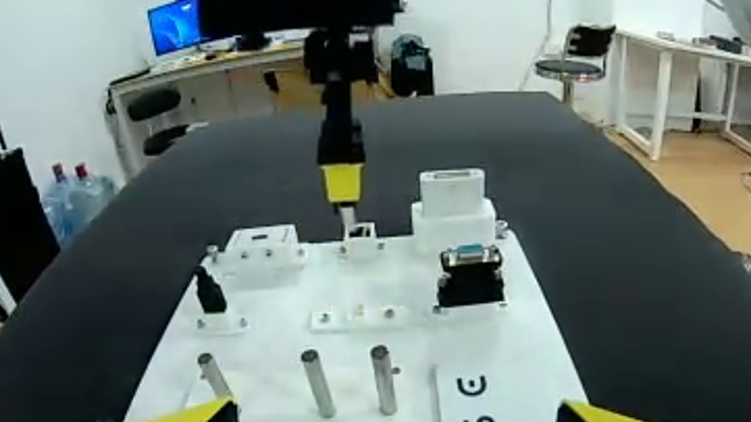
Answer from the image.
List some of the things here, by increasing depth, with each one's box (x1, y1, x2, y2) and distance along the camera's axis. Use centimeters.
metal peg: [302, 349, 335, 418]; 17.9 cm
metal peg: [370, 345, 397, 416]; 18.1 cm
water bottle: [42, 164, 75, 247]; 152.2 cm
water bottle: [73, 164, 114, 233]; 158.2 cm

